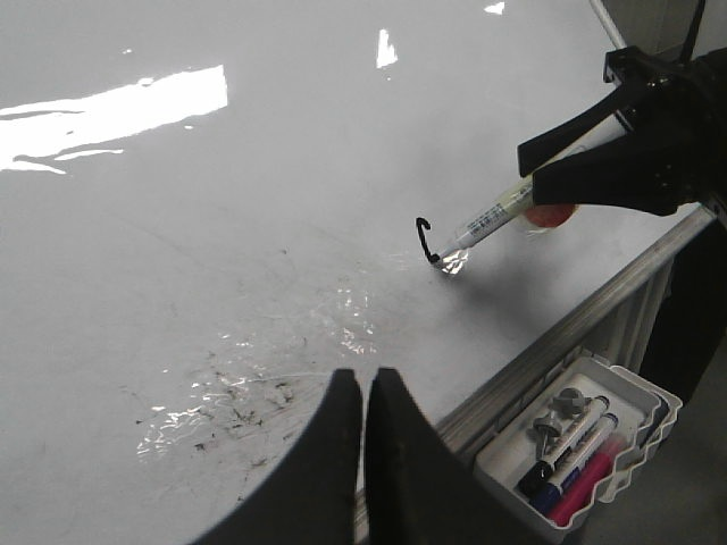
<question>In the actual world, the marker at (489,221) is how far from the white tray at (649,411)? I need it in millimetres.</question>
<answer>~343 millimetres.</answer>
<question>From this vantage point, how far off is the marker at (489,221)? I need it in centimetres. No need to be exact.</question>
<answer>~32 centimetres.</answer>
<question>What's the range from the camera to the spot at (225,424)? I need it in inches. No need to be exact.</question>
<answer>~10 inches.</answer>
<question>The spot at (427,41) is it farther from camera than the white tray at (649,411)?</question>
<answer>No.</answer>
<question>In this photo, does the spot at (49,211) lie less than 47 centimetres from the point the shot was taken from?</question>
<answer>Yes.</answer>
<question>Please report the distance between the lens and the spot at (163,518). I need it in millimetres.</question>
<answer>~226 millimetres.</answer>
